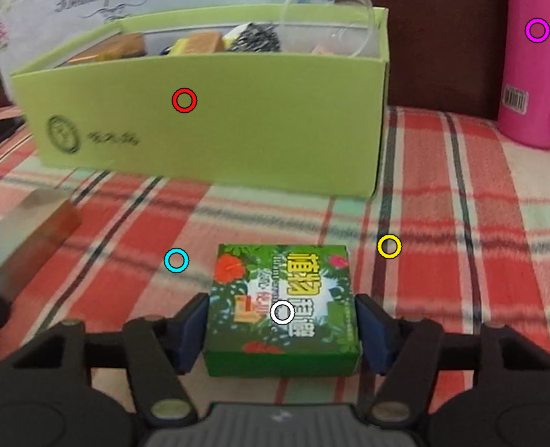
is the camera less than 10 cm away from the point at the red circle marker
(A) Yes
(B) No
(B) No

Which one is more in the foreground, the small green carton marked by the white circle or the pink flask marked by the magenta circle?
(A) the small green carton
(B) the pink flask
(A) the small green carton

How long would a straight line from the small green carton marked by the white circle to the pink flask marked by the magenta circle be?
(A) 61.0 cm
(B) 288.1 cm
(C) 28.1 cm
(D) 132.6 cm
(C) 28.1 cm

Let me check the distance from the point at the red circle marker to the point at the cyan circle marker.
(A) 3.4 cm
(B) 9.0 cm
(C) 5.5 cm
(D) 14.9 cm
(B) 9.0 cm

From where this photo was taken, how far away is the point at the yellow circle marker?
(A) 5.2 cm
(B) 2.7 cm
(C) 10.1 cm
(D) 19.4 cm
(D) 19.4 cm

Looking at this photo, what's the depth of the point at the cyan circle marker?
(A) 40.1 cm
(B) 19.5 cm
(B) 19.5 cm

